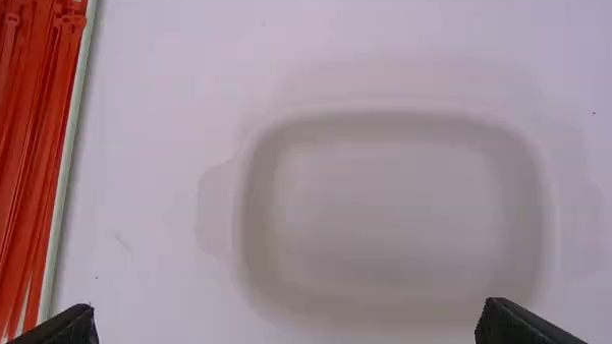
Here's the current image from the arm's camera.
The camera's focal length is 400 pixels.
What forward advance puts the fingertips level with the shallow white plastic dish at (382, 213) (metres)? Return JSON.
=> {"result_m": 0.172}
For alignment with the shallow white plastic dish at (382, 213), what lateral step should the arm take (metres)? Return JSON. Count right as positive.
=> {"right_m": 0.065}
